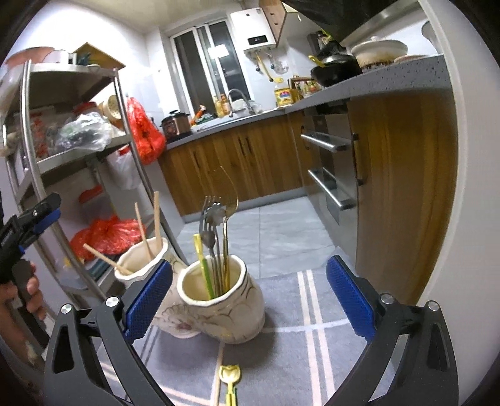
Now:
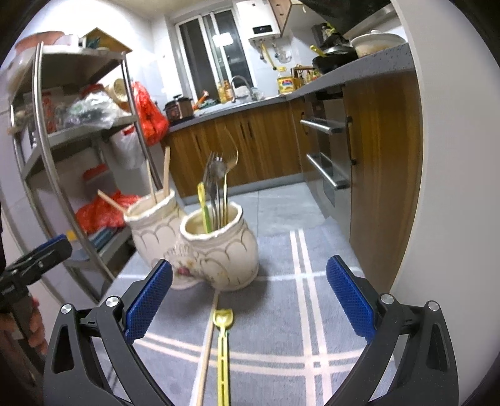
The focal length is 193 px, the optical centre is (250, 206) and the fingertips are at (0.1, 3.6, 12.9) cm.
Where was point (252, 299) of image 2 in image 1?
[259, 353]
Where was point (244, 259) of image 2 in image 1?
[249, 318]
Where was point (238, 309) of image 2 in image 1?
[245, 363]
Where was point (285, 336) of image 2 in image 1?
[294, 392]
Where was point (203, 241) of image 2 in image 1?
[204, 307]
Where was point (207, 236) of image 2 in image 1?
[207, 302]
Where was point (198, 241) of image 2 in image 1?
[199, 307]
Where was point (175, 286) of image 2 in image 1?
[177, 336]
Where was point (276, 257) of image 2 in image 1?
[283, 305]
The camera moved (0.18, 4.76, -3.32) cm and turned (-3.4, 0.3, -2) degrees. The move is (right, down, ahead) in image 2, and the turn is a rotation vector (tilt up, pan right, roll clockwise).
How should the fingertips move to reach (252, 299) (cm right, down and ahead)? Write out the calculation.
In image 1: (259, 353)
Lens distortion: too large to triangulate
Estimated depth ≈ 22.4 cm
Right of the camera ≈ 0.2 cm
Down from the camera ≈ 11.7 cm
Offset = (right, down, depth) - fingertips = (0.2, 11.7, 22.4) - (0.1, 3.6, 12.9) = (0.1, 8.1, 9.5) cm
Between the fingers? no
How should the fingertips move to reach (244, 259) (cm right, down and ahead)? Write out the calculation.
In image 1: (249, 318)
Lens distortion: too large to triangulate
Estimated depth ≈ 22.1 cm
Right of the camera ≈ -0.8 cm
Down from the camera ≈ 6.3 cm
Offset = (right, down, depth) - fingertips = (-0.8, 6.3, 22.1) - (0.1, 3.6, 12.9) = (-0.9, 2.7, 9.2) cm
Between the fingers? no
